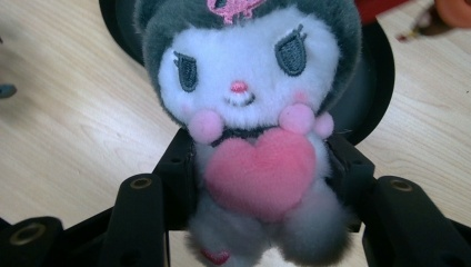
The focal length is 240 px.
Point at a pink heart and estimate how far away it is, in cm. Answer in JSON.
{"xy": [259, 175], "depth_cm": 7.2}
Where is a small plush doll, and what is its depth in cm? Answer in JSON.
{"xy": [250, 59], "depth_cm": 7.2}
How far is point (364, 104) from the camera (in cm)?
24.5
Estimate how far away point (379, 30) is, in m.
0.21
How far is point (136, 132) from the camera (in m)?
0.26
